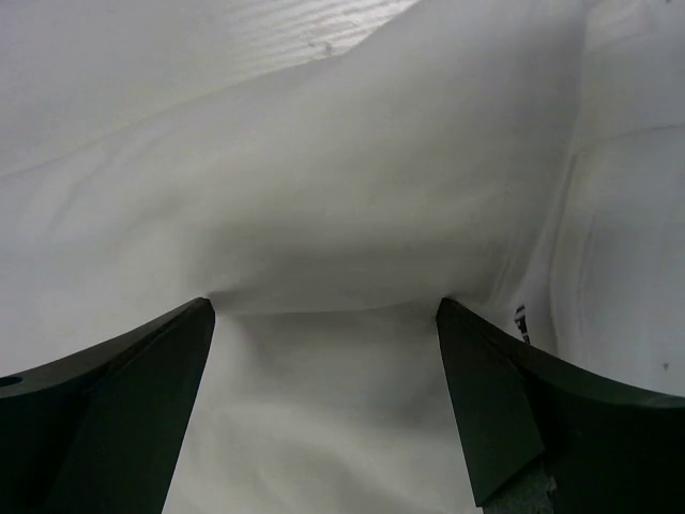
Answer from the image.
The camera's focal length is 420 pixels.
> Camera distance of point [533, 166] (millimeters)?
125mm
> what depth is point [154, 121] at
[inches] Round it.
6in
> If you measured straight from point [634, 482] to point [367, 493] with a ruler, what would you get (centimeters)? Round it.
17cm
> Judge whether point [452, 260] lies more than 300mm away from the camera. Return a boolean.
False
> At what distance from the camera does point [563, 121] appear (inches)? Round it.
5in
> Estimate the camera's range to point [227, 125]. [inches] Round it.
6in
